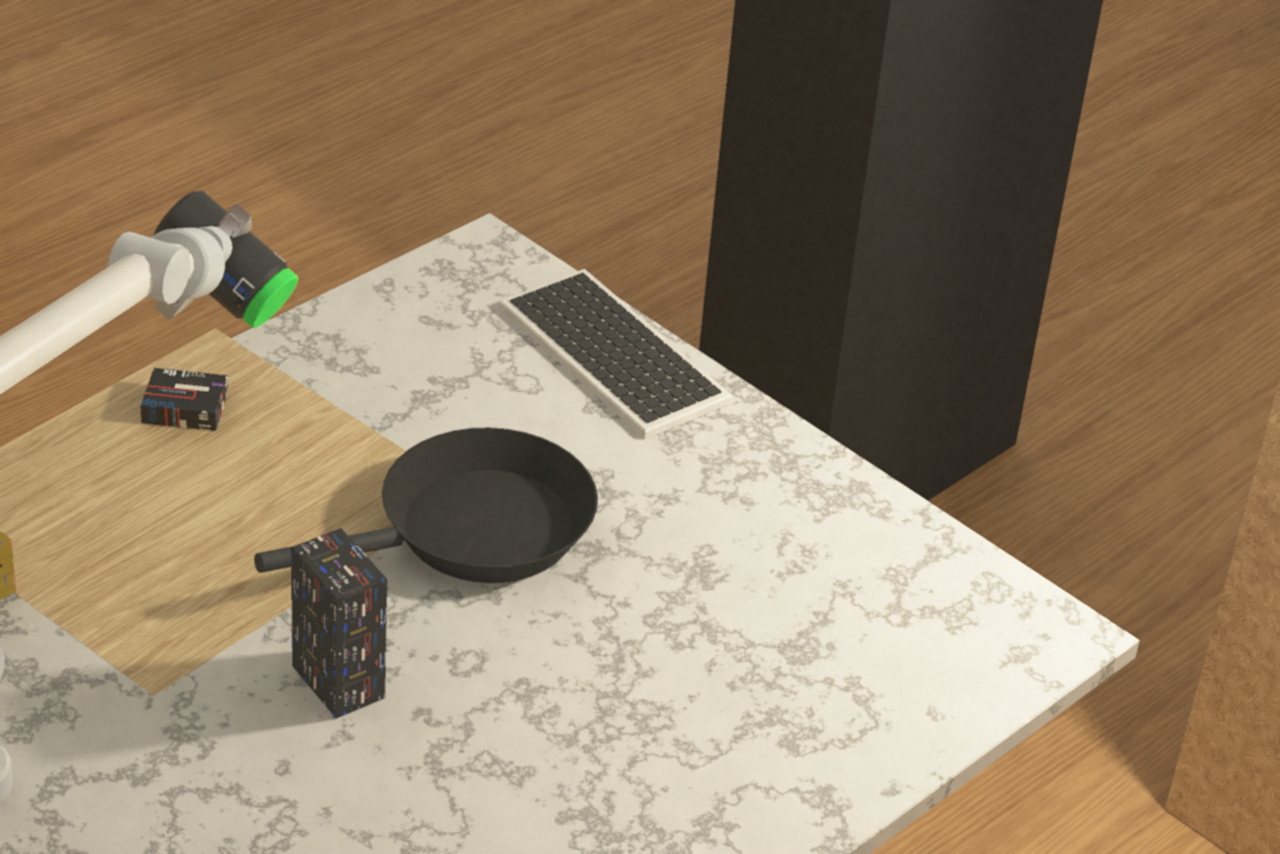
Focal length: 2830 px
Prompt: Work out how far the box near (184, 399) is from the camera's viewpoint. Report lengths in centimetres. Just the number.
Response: 326

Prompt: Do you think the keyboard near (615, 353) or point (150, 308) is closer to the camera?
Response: keyboard near (615, 353)

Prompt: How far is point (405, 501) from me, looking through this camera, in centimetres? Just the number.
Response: 317

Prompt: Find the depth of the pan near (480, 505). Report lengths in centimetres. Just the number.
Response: 318

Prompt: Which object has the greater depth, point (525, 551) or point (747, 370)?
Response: point (747, 370)

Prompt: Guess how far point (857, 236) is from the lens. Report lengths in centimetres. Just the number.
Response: 396

